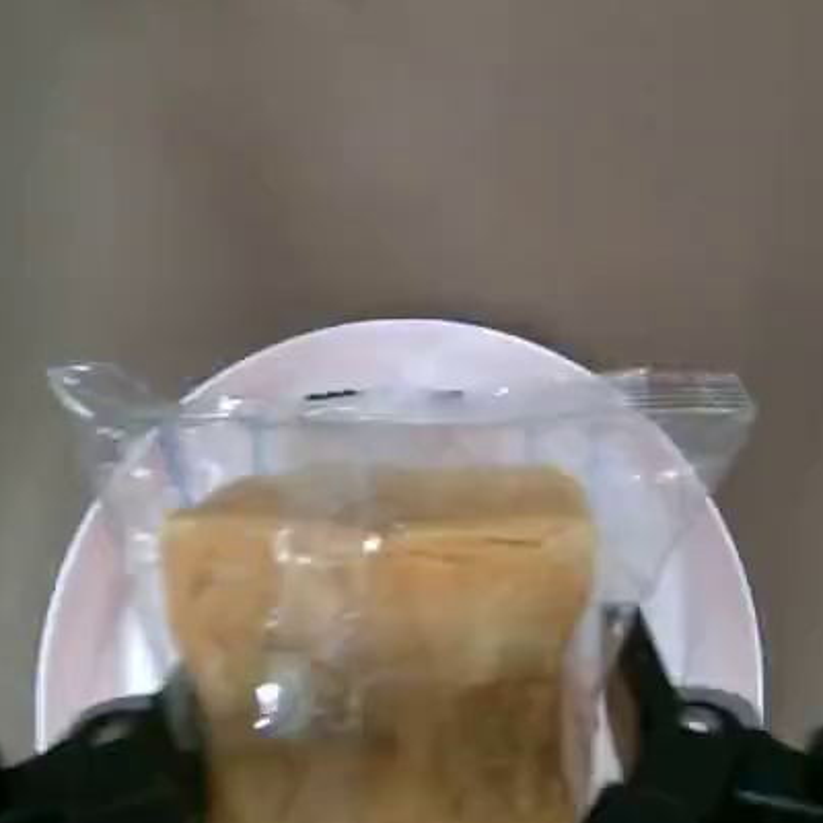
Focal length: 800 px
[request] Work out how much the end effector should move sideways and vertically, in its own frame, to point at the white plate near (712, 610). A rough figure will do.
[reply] 7 cm to the right, 2 cm down
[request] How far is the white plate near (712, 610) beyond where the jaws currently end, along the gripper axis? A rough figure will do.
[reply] 5 cm
